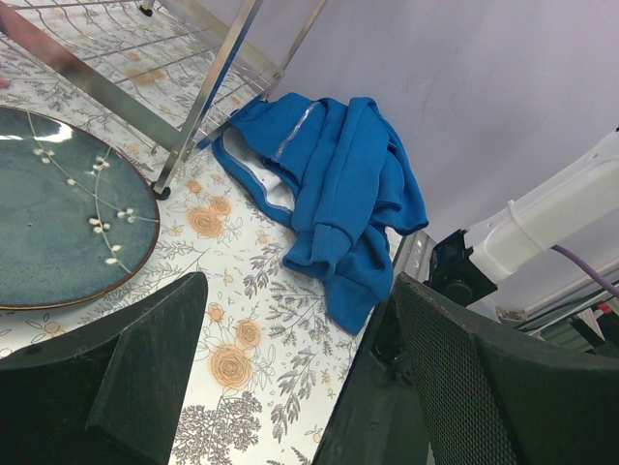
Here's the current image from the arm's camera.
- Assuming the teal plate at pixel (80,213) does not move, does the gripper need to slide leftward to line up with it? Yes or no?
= yes
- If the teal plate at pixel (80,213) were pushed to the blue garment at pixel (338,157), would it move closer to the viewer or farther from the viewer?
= farther
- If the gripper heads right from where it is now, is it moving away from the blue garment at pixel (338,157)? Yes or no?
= no
